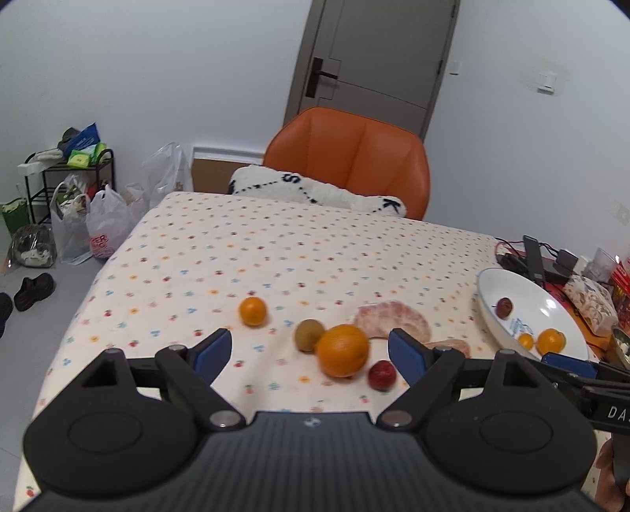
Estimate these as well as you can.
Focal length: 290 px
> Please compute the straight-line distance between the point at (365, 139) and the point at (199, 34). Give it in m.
1.200 m
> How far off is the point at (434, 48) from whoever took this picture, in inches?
53.0 in
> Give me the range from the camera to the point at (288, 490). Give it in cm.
3.9 cm
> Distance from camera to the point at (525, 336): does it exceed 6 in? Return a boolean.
true
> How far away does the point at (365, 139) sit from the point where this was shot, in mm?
818 mm
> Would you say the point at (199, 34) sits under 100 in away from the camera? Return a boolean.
true
